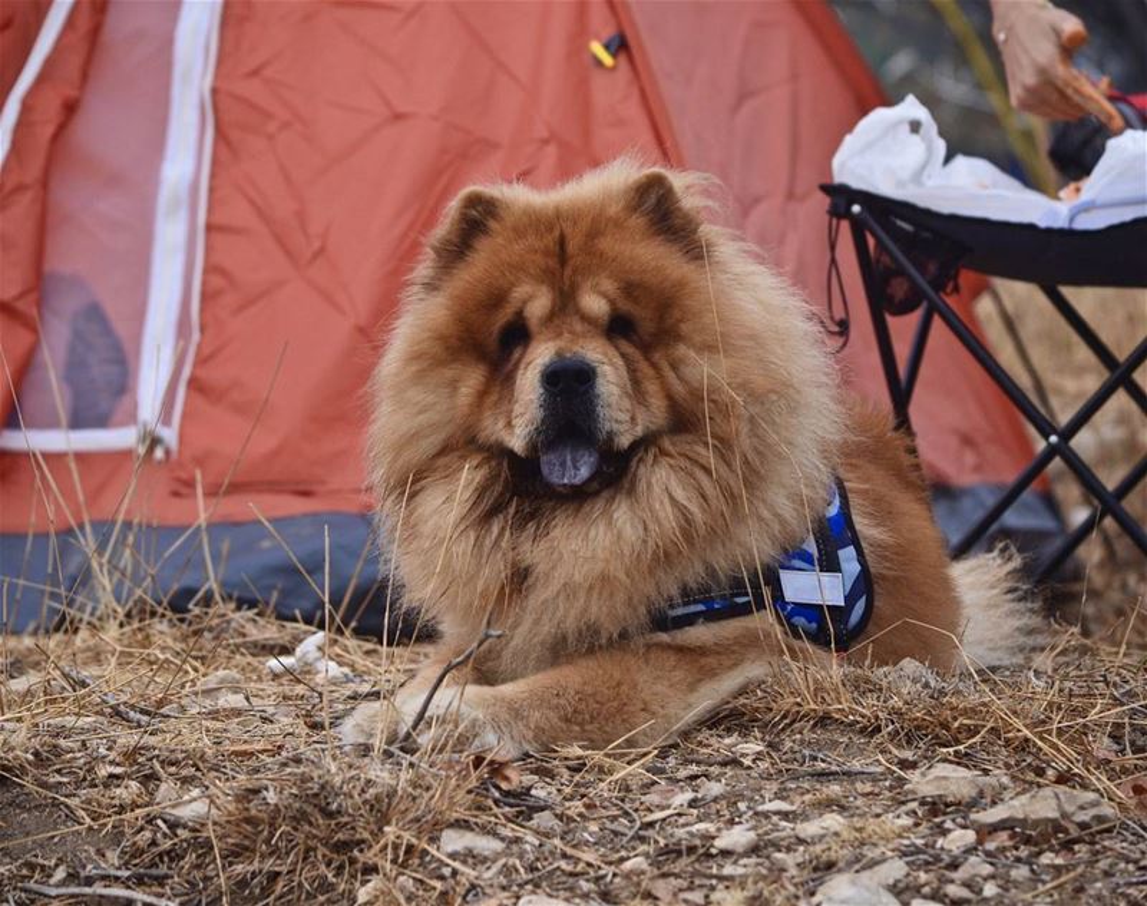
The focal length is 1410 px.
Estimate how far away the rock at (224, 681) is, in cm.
317.2
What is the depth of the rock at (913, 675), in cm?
271.7
